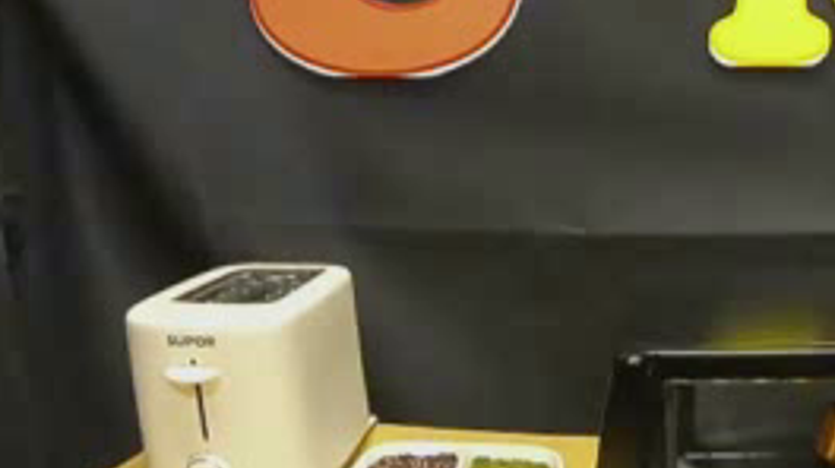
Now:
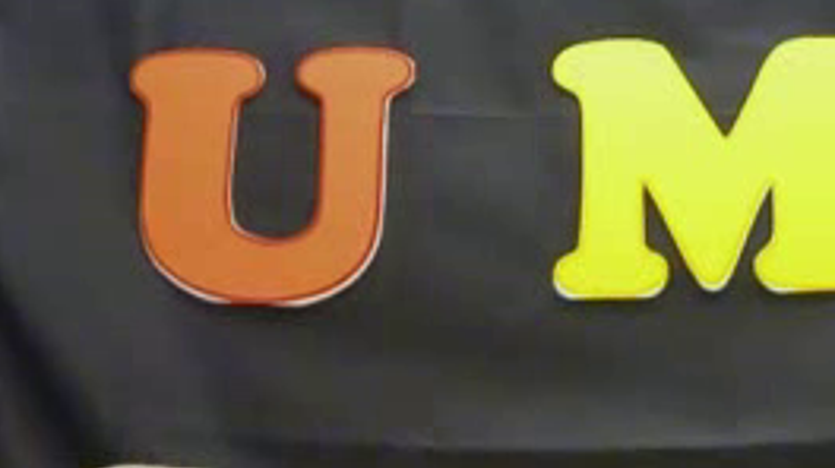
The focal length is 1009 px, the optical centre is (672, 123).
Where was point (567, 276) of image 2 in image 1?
[724, 41]
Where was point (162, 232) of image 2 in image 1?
[275, 1]
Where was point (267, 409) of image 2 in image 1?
[392, 195]
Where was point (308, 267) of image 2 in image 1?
[440, 32]
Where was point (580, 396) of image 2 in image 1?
[733, 175]
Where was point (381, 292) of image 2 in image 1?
[520, 58]
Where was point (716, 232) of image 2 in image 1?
out of view
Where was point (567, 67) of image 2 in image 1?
out of view
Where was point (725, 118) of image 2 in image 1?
out of view
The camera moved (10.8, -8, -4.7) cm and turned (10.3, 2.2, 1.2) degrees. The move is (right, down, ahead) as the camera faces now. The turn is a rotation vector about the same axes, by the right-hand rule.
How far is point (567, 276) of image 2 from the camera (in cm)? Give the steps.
Match in image 1: (724, 41)
Lens distortion: too large to triangulate
Depth by eye: about 90.1 cm
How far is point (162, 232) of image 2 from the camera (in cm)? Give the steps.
Match in image 1: (275, 1)
Lens distortion: too large to triangulate
Depth by eye: about 88.5 cm
